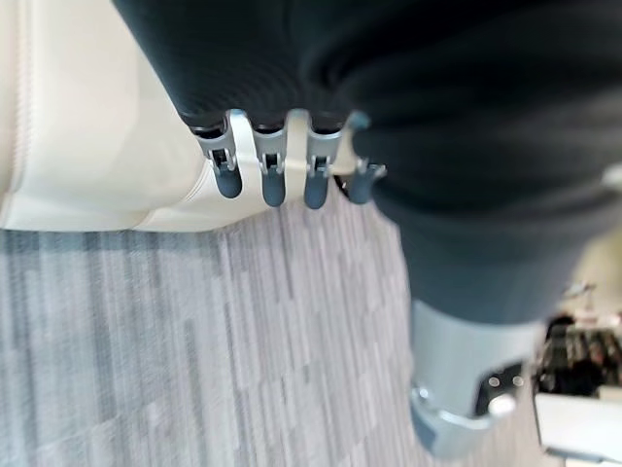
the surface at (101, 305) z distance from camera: 0.568 m
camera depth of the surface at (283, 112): 0.085 m
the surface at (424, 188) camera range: 0.061 m
